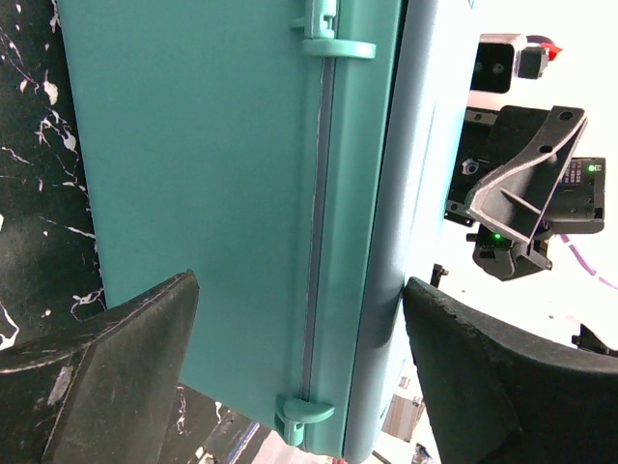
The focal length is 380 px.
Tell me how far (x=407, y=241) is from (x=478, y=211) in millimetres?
138

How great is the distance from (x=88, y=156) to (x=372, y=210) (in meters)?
0.130

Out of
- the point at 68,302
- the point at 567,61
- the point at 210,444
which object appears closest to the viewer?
the point at 68,302

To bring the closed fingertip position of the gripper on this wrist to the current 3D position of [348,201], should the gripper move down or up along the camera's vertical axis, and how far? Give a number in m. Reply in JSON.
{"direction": "up", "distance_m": 0.029}

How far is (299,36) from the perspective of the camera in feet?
0.355

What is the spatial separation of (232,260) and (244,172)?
3.5 centimetres

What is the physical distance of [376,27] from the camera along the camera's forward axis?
3.88 inches

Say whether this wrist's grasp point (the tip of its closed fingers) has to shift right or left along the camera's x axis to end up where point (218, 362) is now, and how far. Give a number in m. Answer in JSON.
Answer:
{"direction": "left", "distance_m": 0.035}

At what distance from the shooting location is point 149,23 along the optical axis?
0.430ft

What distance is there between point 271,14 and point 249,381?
0.138 meters

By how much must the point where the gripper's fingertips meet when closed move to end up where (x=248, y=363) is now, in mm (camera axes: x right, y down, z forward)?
(-21, 35, 10)

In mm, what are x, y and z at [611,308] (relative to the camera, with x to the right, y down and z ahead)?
(367, 88, 443)

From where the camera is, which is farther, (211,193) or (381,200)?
(211,193)

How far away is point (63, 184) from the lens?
0.574 ft

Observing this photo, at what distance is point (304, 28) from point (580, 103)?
73.0 centimetres

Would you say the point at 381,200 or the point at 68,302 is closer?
the point at 381,200

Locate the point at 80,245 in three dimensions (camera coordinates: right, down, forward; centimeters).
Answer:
(-11.2, 0.5, 18.9)

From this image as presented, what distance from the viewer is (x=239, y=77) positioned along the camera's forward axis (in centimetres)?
12.1

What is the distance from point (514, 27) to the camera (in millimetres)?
630

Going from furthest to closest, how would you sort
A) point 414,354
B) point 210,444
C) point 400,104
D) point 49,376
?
1. point 210,444
2. point 414,354
3. point 400,104
4. point 49,376

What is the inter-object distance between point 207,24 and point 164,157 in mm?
51

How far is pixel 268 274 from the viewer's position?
0.140m

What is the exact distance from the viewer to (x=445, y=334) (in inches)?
4.02

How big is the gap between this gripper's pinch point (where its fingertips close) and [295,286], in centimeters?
1.3

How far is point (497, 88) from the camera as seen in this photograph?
0.319 m

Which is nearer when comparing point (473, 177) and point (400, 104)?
point (400, 104)

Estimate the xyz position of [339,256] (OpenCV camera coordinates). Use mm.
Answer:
(12, 7, 124)
